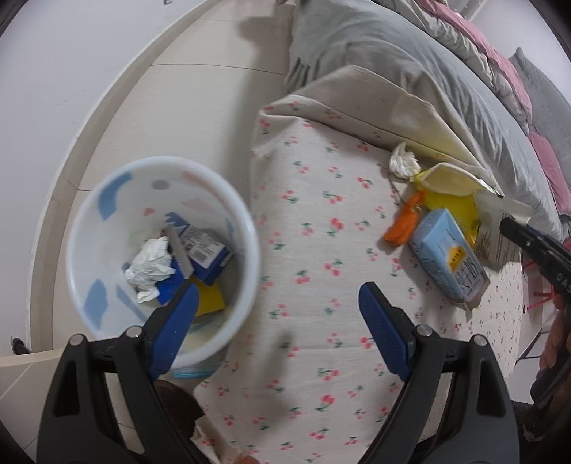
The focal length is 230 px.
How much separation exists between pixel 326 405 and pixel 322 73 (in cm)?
36.1

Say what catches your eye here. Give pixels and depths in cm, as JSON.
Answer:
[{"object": "bed", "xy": [415, 80], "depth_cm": 15.8}, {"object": "white bin", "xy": [123, 215], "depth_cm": 20.4}, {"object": "yellow paper container", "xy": [448, 179], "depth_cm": 19.0}, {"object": "white crumpled tissue", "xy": [404, 162], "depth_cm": 22.2}, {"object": "pale tiled floor", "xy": [200, 91], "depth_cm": 58.6}, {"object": "orange wrapper", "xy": [403, 224], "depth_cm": 19.4}]

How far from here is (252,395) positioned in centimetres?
14.1

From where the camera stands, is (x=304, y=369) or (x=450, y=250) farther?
(x=450, y=250)

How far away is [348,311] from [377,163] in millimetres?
161

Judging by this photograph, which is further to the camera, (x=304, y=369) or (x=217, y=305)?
(x=217, y=305)

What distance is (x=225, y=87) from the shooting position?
614 mm

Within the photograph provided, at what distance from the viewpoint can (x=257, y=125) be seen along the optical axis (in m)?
0.241

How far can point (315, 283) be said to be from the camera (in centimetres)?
17.4

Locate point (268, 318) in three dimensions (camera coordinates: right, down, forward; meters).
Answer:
(-0.012, 0.064, 0.158)

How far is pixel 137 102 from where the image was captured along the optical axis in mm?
521

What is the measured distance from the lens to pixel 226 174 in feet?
1.718

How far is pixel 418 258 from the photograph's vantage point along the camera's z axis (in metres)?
0.210

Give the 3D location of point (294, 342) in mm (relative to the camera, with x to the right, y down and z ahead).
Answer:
(8, 84, 156)

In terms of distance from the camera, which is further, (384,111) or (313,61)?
(313,61)

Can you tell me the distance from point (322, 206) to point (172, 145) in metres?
0.499

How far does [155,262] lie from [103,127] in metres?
0.567

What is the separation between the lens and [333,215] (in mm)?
196
